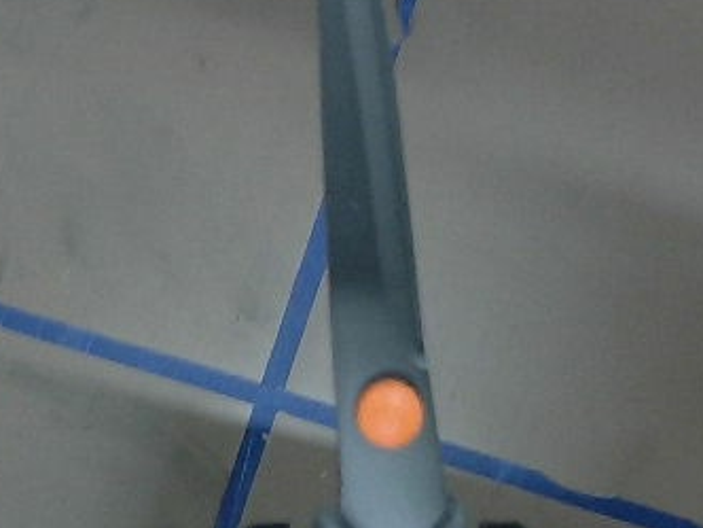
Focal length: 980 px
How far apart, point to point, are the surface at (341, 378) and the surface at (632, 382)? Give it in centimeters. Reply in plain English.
29.0 centimeters or so.
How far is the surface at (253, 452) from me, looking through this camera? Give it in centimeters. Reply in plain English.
Somewhere near 41.5 centimeters.
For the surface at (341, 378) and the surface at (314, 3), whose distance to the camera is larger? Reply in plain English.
The farther one is the surface at (314, 3).
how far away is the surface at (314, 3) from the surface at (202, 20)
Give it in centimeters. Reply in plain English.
~4.4 centimeters
